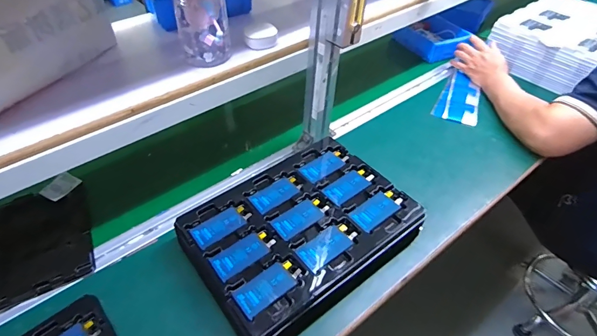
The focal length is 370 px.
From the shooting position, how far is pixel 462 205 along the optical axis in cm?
70.1

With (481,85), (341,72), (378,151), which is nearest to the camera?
(378,151)

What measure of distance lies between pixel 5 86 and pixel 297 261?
45.7cm

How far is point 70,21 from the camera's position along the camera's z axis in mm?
512

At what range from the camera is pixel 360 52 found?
1.14 metres

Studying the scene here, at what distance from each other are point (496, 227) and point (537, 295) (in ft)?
1.14

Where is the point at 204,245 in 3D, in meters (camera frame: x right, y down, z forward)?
(-0.141, 0.114, 0.545)

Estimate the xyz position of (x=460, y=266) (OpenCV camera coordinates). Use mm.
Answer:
(509, 308, 1251)

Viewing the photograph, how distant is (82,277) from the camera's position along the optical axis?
1.790 ft

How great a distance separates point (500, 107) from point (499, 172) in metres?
0.19

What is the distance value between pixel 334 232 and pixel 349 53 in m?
0.73

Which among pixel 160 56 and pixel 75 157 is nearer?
pixel 75 157

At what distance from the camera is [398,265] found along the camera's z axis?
0.60 meters

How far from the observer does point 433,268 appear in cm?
128.0

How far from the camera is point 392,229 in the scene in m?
0.58

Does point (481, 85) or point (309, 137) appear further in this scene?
point (481, 85)

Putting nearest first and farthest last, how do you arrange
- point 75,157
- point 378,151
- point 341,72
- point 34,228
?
point 75,157 < point 34,228 < point 378,151 < point 341,72

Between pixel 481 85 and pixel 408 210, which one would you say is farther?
pixel 481 85

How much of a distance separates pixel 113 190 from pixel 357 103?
0.63 metres

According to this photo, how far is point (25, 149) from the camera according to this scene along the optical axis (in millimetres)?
423

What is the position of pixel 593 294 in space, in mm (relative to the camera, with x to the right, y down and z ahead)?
(851, 362, 1181)

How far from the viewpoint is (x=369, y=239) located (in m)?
0.57

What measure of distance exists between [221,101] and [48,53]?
25.5 centimetres
